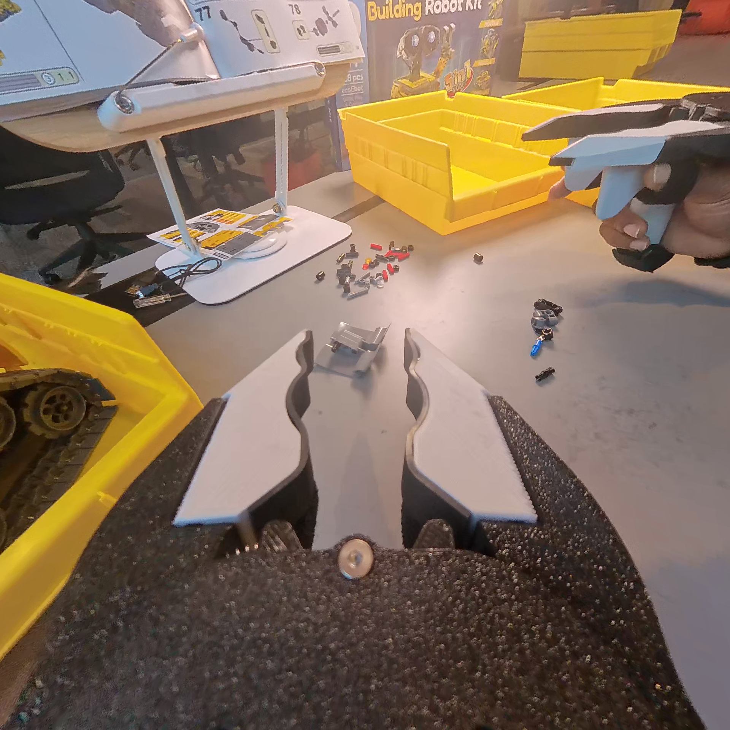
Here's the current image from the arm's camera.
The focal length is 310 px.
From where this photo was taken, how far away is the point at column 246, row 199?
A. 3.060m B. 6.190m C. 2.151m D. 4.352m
C
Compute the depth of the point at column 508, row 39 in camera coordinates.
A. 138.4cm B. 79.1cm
B
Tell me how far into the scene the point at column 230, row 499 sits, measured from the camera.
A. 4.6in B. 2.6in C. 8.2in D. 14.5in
B
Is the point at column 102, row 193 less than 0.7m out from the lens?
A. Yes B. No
B
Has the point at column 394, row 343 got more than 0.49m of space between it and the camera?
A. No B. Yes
A
